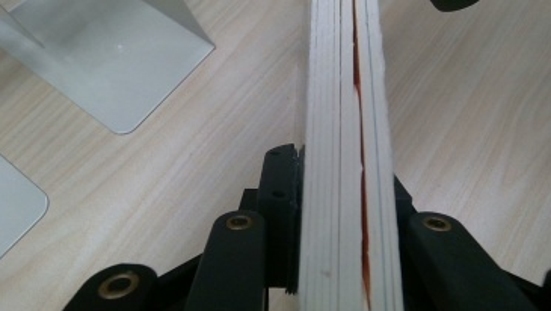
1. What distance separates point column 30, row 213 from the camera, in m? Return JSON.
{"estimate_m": 0.185}
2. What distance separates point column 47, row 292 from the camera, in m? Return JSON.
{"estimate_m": 0.171}
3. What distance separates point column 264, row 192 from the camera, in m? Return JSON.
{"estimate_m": 0.086}
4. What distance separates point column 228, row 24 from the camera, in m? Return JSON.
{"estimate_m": 0.231}
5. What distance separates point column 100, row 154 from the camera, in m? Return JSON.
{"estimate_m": 0.198}
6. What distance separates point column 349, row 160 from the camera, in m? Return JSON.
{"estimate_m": 0.077}
